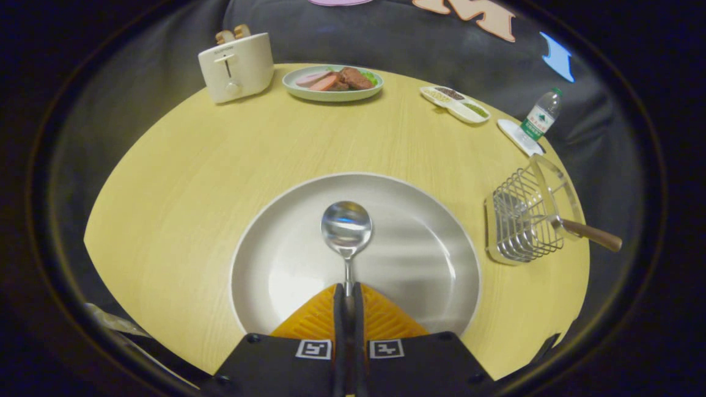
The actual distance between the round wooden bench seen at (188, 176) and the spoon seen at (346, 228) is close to 24.8 centimetres.
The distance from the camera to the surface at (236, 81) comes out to 28.3 centimetres.
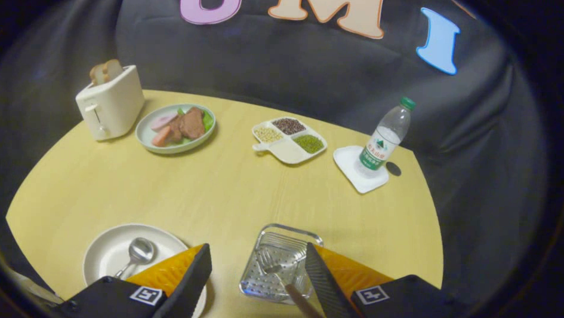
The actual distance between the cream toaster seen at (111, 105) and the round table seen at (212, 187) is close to 35.0 centimetres.
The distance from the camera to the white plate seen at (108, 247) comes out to 18.6 centimetres.
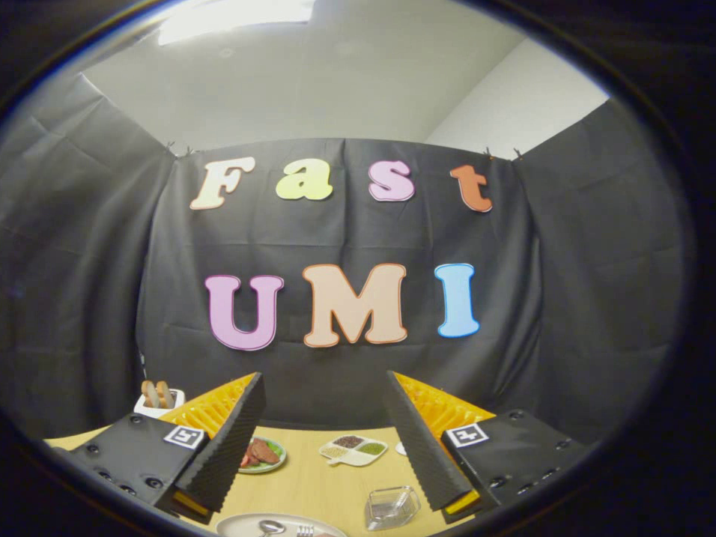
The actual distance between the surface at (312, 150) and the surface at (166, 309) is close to 97.9 centimetres.
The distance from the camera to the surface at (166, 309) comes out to 71.0 centimetres.
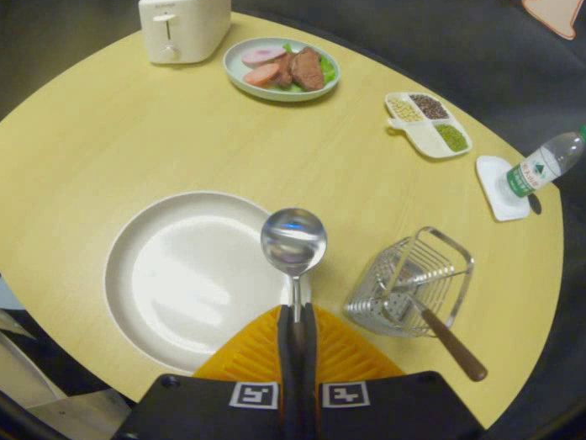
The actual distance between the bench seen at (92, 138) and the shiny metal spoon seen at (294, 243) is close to 38.8 centimetres.
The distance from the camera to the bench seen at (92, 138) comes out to 33.0 centimetres.
